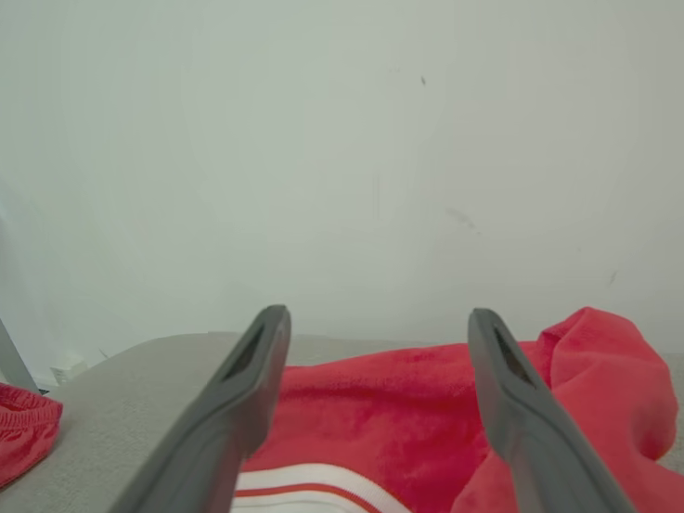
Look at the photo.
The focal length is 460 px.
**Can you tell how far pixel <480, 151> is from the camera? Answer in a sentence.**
I'd say 480 millimeters.

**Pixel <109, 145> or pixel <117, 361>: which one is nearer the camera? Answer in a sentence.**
That's pixel <117, 361>.

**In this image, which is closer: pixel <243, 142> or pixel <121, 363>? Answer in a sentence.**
Pixel <121, 363> is in front.

